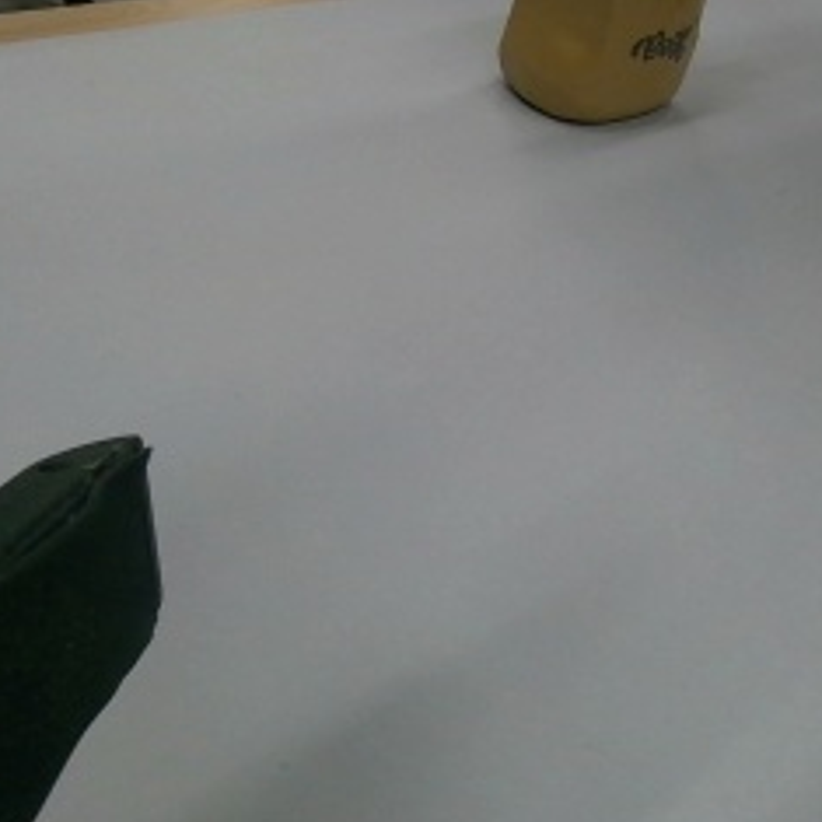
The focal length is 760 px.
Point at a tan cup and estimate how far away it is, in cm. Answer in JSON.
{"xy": [596, 50], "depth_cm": 30.1}
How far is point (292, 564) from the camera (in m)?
0.162
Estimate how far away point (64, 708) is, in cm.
7.0
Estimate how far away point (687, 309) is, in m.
0.240
